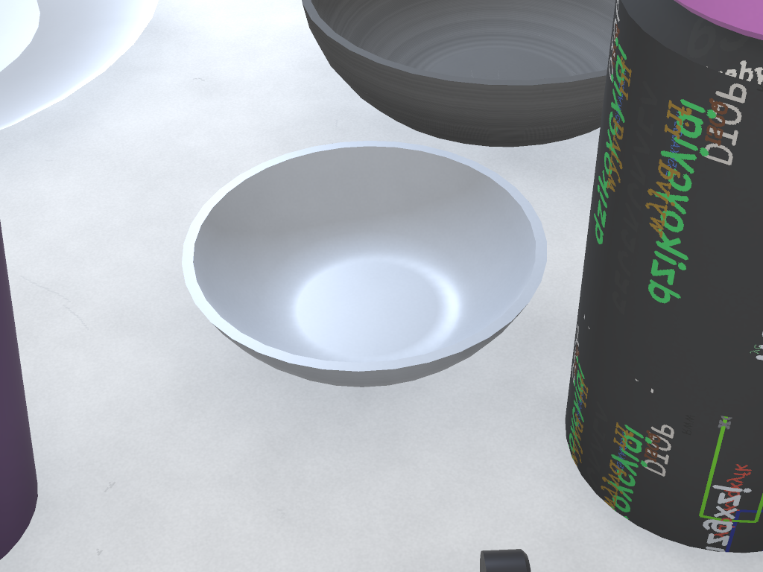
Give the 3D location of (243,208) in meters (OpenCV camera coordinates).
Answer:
(-0.040, -0.022, 0.335)

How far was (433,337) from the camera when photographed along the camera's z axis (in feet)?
1.042

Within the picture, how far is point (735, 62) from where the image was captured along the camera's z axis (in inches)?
7.40

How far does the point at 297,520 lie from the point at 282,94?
7.63 inches

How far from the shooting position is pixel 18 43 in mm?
448

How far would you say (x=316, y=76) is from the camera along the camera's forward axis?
0.432 m

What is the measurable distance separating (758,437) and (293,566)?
108mm

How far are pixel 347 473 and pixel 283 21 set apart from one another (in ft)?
0.774

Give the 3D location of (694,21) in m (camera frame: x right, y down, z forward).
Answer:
(0.052, -0.044, 0.193)

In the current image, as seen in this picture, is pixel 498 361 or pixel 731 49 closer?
pixel 731 49

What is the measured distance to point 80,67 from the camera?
16.24 inches

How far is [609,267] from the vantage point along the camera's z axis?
0.236 m

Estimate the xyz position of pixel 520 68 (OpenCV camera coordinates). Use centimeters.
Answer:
(5.1, -8.0, 42.5)

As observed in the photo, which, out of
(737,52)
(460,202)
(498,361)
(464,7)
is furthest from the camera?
(464,7)

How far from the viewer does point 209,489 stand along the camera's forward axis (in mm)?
284

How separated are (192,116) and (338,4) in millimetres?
66

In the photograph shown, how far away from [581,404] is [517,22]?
21.8 cm

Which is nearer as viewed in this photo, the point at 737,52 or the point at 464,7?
the point at 737,52

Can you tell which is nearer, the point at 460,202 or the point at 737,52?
the point at 737,52

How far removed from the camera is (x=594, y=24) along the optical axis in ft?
1.417

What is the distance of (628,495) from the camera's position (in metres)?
0.262

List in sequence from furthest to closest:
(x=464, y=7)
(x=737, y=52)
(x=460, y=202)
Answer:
(x=464, y=7)
(x=460, y=202)
(x=737, y=52)

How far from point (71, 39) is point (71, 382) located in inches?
6.82
